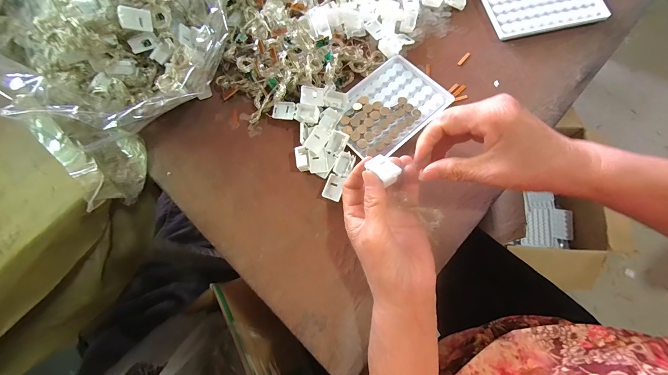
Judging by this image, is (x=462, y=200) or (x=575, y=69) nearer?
(x=462, y=200)

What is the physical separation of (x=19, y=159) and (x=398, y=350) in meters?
0.46

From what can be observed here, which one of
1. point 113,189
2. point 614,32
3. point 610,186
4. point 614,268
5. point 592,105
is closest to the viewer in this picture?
point 610,186

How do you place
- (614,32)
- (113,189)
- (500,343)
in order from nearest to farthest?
(500,343) < (113,189) < (614,32)

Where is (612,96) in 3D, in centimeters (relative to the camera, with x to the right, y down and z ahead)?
(105.6, -34.4, 109.2)

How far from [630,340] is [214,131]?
1.479 ft

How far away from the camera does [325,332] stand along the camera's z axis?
0.894 feet

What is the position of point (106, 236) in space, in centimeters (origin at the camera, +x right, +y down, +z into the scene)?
(-28.4, 6.1, 36.0)

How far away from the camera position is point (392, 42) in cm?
35.6

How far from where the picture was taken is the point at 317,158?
323mm

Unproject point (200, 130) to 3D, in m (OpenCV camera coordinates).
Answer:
(-0.169, -0.071, 0.363)

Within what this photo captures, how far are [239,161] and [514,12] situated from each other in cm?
38.9

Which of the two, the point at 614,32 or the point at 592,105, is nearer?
the point at 614,32

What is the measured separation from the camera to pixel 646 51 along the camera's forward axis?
1158mm

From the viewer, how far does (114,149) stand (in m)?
0.36

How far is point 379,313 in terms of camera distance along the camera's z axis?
0.24 m

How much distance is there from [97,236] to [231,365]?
34.8 cm

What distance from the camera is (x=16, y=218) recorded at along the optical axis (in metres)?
0.30

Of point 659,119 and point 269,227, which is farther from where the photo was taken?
point 659,119

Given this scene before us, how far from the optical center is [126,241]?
40.8 cm

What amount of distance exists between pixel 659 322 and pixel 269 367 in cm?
121.0

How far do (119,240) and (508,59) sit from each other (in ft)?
1.82

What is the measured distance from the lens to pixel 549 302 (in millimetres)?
461
